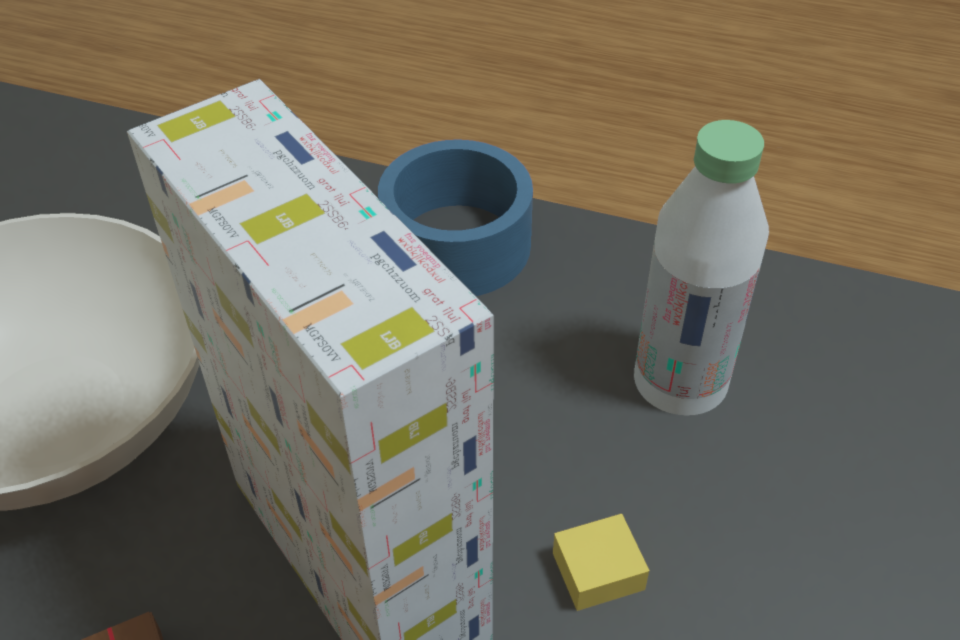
measured depth of the block seen at (600,562) ... 20 inches
measured depth of the bottle seen at (703,274) ... 20 inches
measured depth of the point at (22,261) ... 25 inches
